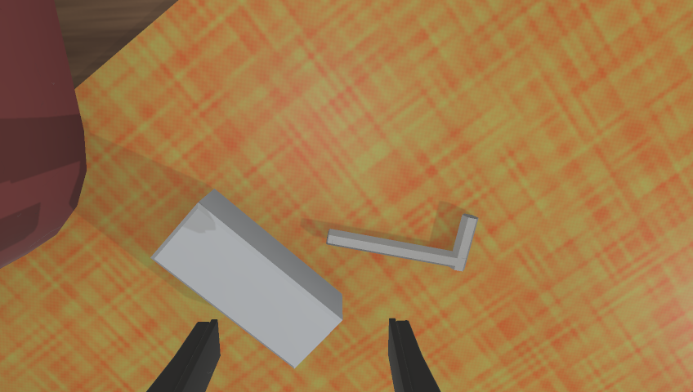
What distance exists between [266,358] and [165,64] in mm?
122

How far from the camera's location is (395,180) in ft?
0.57

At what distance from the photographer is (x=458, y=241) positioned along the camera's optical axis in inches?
6.93

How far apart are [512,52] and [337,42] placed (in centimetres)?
6.3

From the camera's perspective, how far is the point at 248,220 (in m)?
0.17

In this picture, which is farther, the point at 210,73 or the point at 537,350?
the point at 537,350

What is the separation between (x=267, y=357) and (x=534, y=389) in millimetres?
115

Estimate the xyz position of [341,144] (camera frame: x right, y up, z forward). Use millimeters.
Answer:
(-2, 19, 171)

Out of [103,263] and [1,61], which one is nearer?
[1,61]

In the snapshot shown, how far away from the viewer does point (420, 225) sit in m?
0.18

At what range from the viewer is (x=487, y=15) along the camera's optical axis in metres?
0.16

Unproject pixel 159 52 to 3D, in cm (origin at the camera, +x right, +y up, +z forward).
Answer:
(-6.6, 5.1, 16.2)

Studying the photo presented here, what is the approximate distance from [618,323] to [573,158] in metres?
0.07

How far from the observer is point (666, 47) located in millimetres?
165

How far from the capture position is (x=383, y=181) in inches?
6.87

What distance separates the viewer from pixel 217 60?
163mm
